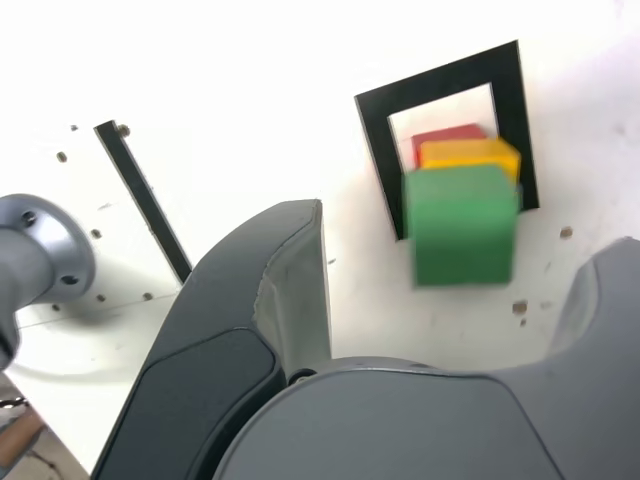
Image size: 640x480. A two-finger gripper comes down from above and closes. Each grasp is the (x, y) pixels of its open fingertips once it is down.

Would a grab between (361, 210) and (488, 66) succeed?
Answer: No

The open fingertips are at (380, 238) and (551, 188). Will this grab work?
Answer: Yes

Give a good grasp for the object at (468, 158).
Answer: [[382, 211], [525, 209]]

